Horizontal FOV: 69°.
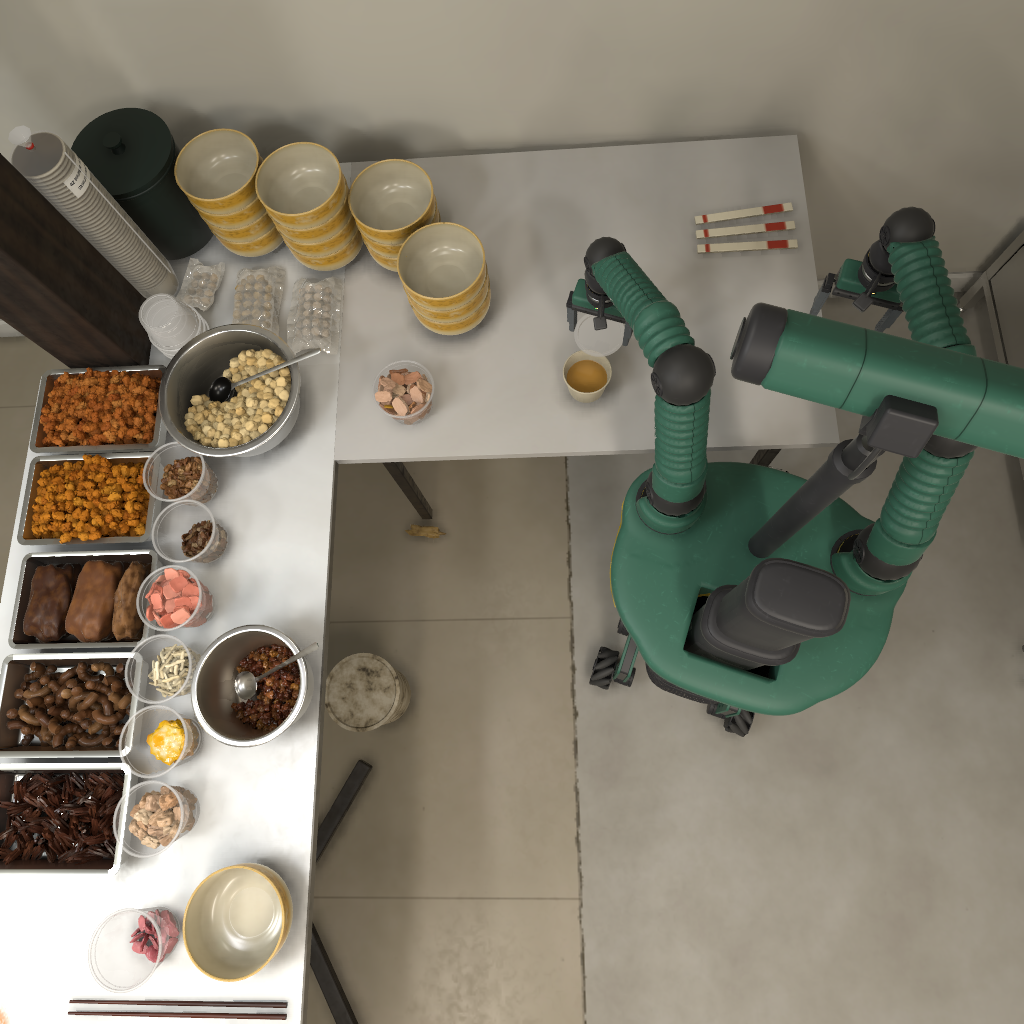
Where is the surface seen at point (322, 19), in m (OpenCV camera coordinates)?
(-0.396, -1.029, 1.552)

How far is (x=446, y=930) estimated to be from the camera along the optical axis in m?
2.118

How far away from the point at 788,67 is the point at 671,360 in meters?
1.034

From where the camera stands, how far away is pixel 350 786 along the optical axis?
87.02 inches

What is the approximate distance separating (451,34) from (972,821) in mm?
2426

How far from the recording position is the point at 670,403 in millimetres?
1168

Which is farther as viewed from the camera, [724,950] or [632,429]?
[724,950]

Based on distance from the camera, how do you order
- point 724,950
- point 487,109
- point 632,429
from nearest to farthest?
point 632,429 → point 487,109 → point 724,950

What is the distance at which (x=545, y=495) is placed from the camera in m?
2.449

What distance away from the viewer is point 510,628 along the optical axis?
2.338 m

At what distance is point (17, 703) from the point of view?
1551 mm

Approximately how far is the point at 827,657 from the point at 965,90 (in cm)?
138.9

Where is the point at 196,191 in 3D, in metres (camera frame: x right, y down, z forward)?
(-0.719, -0.730, 1.693)

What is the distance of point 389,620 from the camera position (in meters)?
2.373

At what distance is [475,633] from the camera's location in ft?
7.684

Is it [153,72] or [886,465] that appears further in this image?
[886,465]

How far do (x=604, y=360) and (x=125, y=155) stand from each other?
1136 mm

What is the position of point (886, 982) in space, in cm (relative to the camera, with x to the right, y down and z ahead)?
(101.1, 127.0, 200.5)

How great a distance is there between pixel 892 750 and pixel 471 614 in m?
1.304

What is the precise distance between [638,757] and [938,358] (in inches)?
64.78

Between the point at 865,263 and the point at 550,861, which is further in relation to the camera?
the point at 550,861

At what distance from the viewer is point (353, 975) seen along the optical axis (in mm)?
2104

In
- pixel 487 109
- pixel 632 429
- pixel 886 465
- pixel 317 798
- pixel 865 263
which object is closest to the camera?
pixel 865 263
